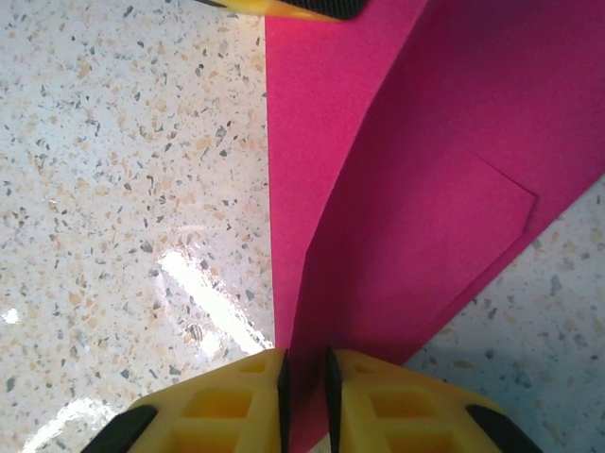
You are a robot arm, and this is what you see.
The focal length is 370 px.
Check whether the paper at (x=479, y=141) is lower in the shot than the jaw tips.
No.
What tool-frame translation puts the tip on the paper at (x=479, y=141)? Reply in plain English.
I'd say 0.039 m to the right, 0.053 m up and 0.017 m forward.
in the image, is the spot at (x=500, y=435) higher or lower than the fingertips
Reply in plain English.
In the image, the spot at (x=500, y=435) appears lower than the fingertips.
